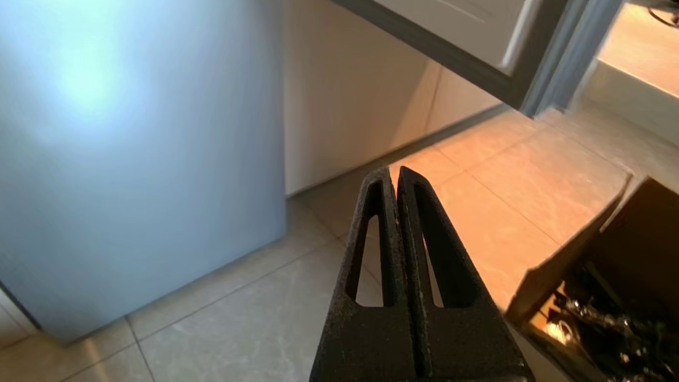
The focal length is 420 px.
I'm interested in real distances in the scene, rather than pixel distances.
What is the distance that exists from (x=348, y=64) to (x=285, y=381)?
784 mm

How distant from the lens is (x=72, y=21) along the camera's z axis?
0.609m

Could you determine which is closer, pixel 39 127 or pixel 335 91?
pixel 39 127

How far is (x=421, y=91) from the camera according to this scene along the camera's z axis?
4.393 feet

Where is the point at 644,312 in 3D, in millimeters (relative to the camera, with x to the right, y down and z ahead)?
(823, 329, 1087)

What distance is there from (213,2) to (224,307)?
0.735 m

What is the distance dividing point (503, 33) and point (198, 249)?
87.9 centimetres

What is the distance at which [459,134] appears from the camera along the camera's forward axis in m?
1.677

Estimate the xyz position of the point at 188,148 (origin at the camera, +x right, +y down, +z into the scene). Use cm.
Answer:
(-30.3, -8.5, 85.4)

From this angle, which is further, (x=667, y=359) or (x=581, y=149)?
(x=581, y=149)

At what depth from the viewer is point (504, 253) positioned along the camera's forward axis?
1275 mm

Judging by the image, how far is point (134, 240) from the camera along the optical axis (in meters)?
0.916

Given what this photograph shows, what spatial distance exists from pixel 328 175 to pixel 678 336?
3.496 feet

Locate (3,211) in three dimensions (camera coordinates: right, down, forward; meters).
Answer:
(-0.556, 0.034, 0.715)

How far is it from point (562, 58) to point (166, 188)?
76.7 centimetres

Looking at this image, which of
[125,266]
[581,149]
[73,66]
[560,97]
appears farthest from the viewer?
[581,149]

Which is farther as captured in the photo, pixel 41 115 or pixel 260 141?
pixel 260 141

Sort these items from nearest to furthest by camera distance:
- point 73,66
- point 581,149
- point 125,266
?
point 73,66 → point 125,266 → point 581,149

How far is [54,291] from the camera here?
87.4 cm

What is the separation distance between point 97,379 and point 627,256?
1.344 metres

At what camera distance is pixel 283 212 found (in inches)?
45.76

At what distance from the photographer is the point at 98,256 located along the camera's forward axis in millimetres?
885

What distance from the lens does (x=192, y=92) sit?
2.568 ft
